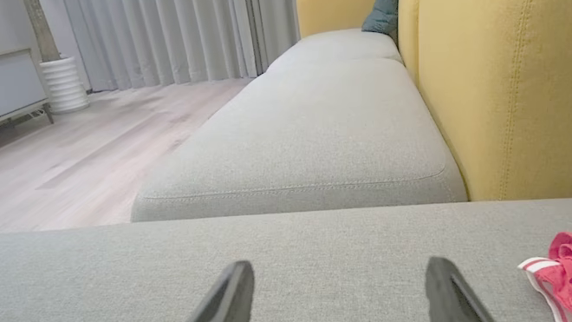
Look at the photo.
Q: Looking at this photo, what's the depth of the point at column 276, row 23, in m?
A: The point at column 276, row 23 sits about 3.83 meters away.
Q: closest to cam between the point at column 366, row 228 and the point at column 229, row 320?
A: I'd say the point at column 229, row 320.
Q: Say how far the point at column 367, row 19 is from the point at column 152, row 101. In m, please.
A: Around 1.79 meters, point to point.
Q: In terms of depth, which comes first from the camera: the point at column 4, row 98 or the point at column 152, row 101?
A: It looks like the point at column 4, row 98 is nearer.
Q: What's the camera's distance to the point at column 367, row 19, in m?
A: It's 2.51 meters away.
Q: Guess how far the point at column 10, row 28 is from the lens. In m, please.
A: Looks like 3.42 meters.
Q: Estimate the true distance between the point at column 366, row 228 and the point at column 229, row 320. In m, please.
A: Around 0.36 meters, point to point.
